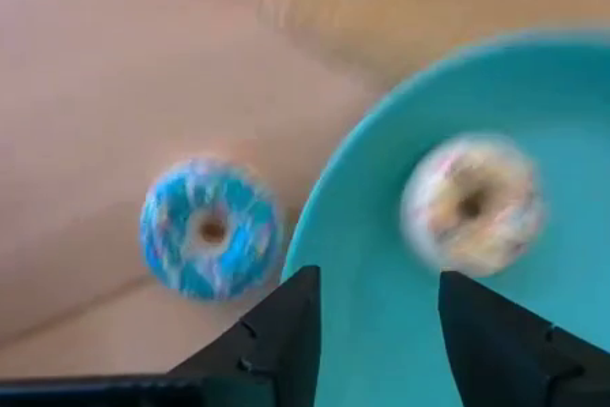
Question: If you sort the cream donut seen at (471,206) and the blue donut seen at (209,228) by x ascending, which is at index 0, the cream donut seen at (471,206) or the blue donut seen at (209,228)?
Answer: the blue donut

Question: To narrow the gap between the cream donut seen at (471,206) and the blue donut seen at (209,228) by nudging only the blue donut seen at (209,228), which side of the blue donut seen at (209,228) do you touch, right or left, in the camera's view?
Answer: left

